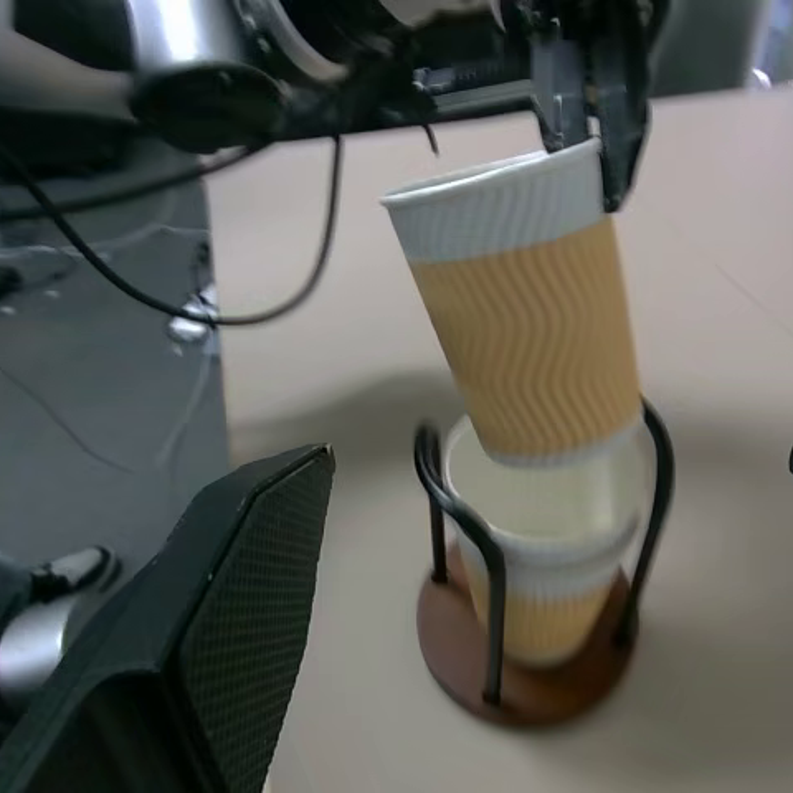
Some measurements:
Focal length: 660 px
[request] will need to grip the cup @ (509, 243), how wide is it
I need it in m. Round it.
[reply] 0.06
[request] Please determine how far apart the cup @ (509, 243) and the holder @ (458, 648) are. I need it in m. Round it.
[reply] 0.20
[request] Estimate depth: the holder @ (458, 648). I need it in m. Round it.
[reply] 0.29
